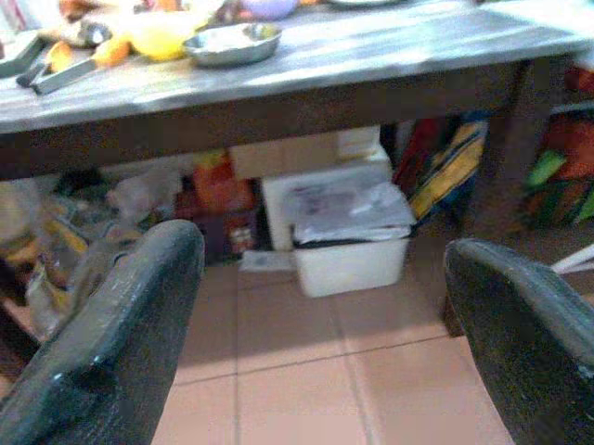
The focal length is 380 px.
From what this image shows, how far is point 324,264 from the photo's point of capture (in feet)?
3.20

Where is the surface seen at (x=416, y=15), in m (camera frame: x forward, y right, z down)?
(0.691, 0.210, -0.379)

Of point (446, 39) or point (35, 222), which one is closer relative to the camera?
point (446, 39)

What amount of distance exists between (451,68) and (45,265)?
1063 mm

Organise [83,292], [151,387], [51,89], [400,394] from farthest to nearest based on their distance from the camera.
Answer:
[83,292] → [400,394] → [51,89] → [151,387]

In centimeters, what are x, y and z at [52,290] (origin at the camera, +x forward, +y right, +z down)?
(99.3, -65.8, 18.3)

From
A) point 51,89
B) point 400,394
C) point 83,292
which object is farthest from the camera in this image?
point 83,292

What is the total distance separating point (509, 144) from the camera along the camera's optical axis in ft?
1.97

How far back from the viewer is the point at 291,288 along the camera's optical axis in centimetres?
110.4

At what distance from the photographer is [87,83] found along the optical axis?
1.714 feet

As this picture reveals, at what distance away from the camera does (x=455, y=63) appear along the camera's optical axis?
47.9 cm

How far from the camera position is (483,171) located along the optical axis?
67.5cm

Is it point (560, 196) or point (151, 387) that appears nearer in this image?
point (151, 387)

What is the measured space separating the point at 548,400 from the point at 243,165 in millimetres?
1004

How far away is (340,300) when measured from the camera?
1.05 m

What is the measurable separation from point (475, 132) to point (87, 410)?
93.5 cm

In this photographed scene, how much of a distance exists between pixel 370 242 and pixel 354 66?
0.54 metres

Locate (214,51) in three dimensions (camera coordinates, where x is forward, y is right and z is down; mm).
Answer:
(497, -114, -225)

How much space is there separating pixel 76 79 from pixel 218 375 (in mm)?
701

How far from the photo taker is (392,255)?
98.0 cm

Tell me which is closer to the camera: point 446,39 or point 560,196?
point 446,39

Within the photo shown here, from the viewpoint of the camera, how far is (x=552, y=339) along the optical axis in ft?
0.20

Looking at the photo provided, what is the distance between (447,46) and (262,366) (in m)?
0.78
